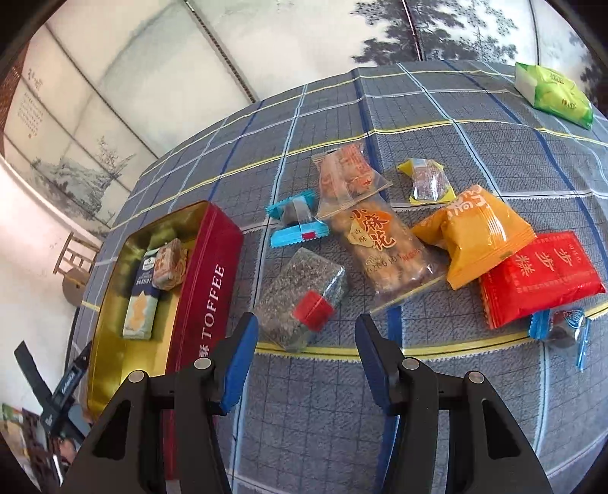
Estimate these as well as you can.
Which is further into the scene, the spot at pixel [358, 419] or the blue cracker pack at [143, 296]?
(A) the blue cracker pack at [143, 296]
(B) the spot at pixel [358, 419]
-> A
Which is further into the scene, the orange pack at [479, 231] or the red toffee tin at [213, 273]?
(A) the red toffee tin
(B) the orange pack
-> A
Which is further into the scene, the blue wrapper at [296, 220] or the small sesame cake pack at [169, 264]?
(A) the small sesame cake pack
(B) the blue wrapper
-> A
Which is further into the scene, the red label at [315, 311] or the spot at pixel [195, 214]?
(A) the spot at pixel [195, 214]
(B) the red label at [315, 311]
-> A
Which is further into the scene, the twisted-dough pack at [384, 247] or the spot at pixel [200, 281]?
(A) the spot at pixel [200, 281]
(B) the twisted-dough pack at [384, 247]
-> A
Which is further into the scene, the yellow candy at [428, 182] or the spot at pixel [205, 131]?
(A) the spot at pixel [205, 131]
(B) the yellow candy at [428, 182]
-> A
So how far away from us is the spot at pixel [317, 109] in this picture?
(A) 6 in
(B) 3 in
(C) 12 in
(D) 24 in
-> C
